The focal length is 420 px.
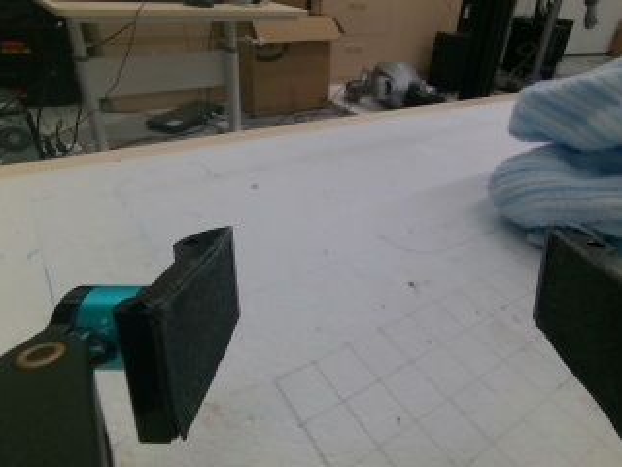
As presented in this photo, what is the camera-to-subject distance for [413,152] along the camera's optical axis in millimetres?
412

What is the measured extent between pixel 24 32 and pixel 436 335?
8.077ft

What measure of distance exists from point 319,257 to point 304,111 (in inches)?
93.93

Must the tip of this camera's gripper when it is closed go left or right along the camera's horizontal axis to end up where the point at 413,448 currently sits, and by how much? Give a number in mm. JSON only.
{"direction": "right", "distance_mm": 20}

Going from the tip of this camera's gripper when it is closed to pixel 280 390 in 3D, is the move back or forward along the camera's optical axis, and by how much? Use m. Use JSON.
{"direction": "forward", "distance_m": 0.067}

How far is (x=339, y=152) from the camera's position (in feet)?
1.321

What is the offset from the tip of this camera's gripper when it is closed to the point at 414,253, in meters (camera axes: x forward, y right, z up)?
(0.154, 0.048, -0.006)

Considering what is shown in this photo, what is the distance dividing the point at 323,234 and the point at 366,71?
8.974ft

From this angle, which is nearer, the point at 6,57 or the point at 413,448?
the point at 413,448

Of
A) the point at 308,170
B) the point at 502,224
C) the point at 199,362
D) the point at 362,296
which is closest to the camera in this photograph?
the point at 199,362

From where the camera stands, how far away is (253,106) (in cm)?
238.3

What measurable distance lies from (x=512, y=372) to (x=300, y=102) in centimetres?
247.2

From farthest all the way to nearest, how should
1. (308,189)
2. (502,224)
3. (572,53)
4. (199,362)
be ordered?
(572,53) > (308,189) > (502,224) > (199,362)

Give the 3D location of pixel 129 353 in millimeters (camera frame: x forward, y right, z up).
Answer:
(69, -28, -19)

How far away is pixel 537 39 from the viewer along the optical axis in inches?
122.56

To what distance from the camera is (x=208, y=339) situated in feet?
0.278

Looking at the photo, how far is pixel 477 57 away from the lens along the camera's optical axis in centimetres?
143.3

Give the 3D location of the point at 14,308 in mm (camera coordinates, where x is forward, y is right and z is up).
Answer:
(216, -143, -36)

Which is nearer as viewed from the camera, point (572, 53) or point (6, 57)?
point (6, 57)

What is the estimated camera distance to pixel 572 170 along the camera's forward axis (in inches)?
10.37

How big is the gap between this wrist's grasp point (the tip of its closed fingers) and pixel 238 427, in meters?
0.097

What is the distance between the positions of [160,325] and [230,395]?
12.1 centimetres

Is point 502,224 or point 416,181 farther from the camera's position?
point 416,181

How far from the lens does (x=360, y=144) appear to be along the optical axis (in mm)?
422

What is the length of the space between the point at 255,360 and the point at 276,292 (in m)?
0.047

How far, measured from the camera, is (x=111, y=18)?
136.2 cm

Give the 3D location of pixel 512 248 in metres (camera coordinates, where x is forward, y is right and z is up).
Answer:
(0.276, 0.137, -0.010)
